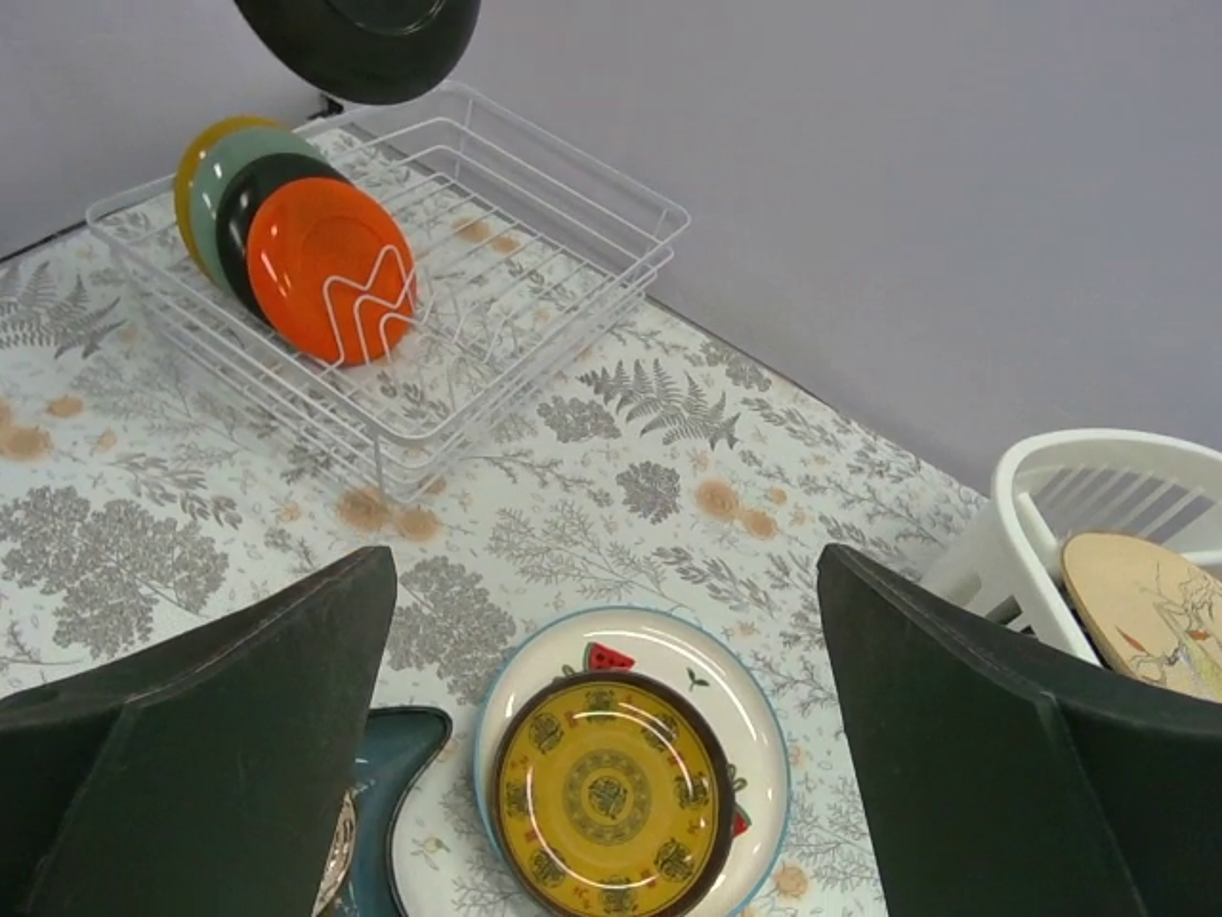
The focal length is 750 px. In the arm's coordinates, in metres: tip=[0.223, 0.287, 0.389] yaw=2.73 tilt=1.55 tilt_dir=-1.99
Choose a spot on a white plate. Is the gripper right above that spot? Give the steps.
White plate: pixel (673, 650)
Going straight down, the gripper lands at: (476, 891)
Gap right in the picture: about 0.118 m
Gap up in the picture: about 0.152 m
Picture right, in the arm's axes = (cos(yaw), sin(yaw)) = (cos(2.73), sin(2.73)) = (-0.916, 0.400)
Picture up, in the arm's axes = (-sin(yaw), cos(yaw)) = (-0.400, -0.916)
Move = gap right * picture right + gap up * picture up = 0.118 * (-0.916, 0.400) + 0.152 * (-0.400, -0.916) = (-0.169, -0.092) m
New position = tip + move = (0.223, 0.287) + (-0.169, -0.092) = (0.054, 0.195) m
Length of the move = sqrt((-0.169)^2 + (-0.092)^2) = 0.192 m
Lined up (within 0.02 m)? 0.192 >= 0.02, so no
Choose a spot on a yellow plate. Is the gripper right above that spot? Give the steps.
Yellow plate: pixel (613, 793)
Going straight down, the gripper lands at: (476, 891)
Gap right in the picture: about 0.077 m
Gap up in the picture: about 0.053 m
Picture right, in the arm's axes = (cos(yaw), sin(yaw)) = (cos(2.73), sin(2.73)) = (-0.916, 0.400)
Picture up, in the arm's axes = (-sin(yaw), cos(yaw)) = (-0.400, -0.916)
Move = gap right * picture right + gap up * picture up = 0.077 * (-0.916, 0.400) + 0.053 * (-0.400, -0.916) = (-0.092, -0.018) m
New position = tip + move = (0.223, 0.287) + (-0.092, -0.018) = (0.131, 0.269) m
Length of the move = sqrt((-0.092)^2 + (-0.018)^2) = 0.094 m
Lined up (within 0.02 m)? 0.094 >= 0.02, so no
